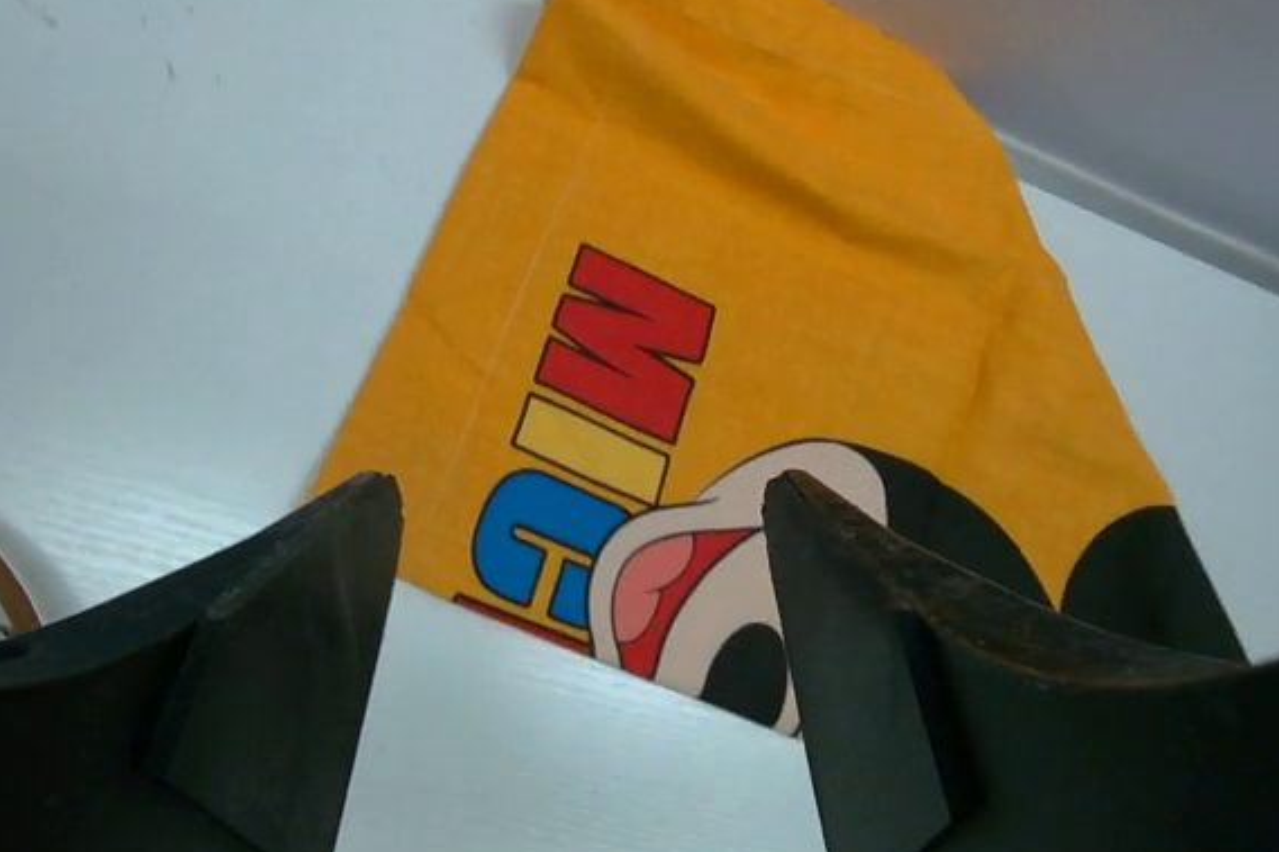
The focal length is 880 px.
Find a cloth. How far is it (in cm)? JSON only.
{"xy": [733, 255], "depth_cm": 45.2}
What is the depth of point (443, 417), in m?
0.377
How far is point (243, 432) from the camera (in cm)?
34.9
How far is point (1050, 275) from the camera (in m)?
0.518
